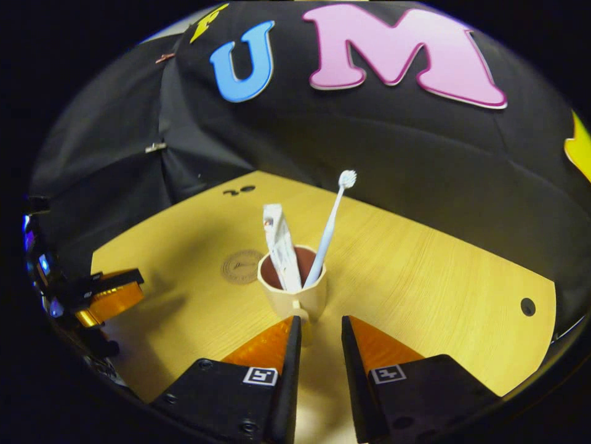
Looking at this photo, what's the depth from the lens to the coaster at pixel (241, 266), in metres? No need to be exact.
0.35 metres
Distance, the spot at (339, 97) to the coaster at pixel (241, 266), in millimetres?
415 millimetres
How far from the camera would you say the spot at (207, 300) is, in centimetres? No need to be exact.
29 centimetres
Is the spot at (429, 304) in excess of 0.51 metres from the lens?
No
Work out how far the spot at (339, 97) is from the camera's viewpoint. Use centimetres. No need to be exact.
31 centimetres
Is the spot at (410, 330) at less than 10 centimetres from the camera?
No
